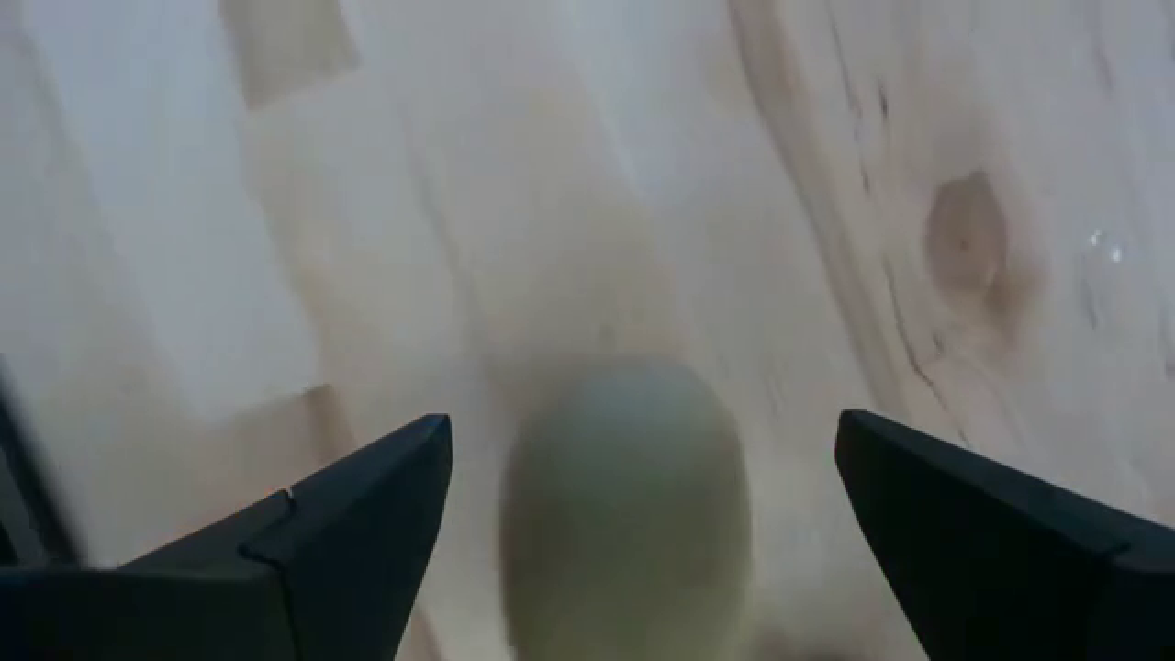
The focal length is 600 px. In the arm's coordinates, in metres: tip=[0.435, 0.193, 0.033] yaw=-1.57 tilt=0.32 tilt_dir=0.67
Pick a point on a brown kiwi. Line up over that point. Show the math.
Brown kiwi: at (628, 498)
Where the gripper would land: (672, 395)
Gap right in the picture: about -0.010 m
Gap up in the picture: about -0.027 m
Picture right, in the arm's axes = (cos(yaw), sin(yaw)) = (cos(-1.57), sin(-1.57)) = (0.001, -1.000)
Picture up, in the arm's axes = (-sin(yaw), cos(yaw)) = (1.000, 0.001)
Move = gap right * picture right + gap up * picture up = -0.010 * (0.001, -1.000) + (-0.027) * (1.000, 0.001) = (-0.027, 0.010) m
Goal = tip + move = (0.435, 0.193) + (-0.027, 0.010) = (0.408, 0.203) m
Length of the move = sqrt((-0.027)^2 + 0.010^2) = 0.029 m
Lined up to begin with (within 0.02 m)? 0.029 >= 0.02, so no
